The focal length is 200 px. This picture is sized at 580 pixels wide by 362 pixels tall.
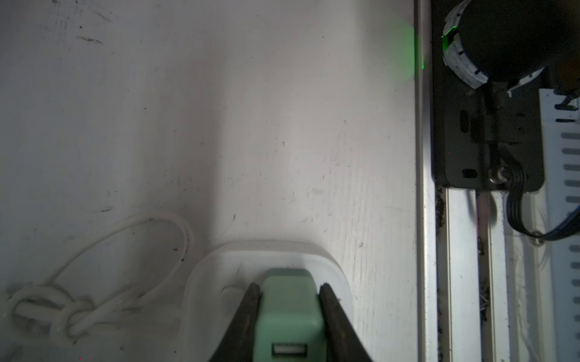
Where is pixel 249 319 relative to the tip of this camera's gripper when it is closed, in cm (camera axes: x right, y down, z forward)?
(-1.3, -0.4, -2.3)

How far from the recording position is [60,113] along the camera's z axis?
0.16 m

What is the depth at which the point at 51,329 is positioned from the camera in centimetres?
14.1

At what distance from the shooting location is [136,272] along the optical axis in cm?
14.5

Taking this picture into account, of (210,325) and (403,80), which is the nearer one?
(210,325)

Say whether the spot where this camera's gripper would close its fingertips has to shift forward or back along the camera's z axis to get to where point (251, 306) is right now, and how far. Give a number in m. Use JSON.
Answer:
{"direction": "back", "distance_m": 0.017}

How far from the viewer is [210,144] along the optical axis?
6.04 inches

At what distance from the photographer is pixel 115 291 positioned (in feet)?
0.47

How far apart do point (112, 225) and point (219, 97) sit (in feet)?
0.39

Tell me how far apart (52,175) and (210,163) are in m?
0.12

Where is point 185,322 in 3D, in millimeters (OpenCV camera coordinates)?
(-69, 92, 137)

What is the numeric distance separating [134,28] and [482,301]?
0.33 meters

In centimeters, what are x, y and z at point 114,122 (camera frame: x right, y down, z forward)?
(-13.3, -3.9, 15.5)

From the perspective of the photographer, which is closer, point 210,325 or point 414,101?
point 210,325

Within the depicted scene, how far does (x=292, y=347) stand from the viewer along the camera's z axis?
0.07 m

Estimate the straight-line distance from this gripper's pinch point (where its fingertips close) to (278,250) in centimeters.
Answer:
4.4

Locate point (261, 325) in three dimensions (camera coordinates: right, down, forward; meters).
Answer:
(-0.010, 0.049, 0.071)

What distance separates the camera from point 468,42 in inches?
5.25

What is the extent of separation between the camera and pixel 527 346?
0.458ft

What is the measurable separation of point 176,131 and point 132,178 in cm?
4.6

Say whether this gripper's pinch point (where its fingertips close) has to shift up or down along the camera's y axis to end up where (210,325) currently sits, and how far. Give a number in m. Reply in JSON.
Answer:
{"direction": "down", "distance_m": 0.041}

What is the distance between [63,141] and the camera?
6.06 inches

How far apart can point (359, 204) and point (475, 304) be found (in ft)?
0.34

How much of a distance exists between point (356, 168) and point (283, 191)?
0.186 feet
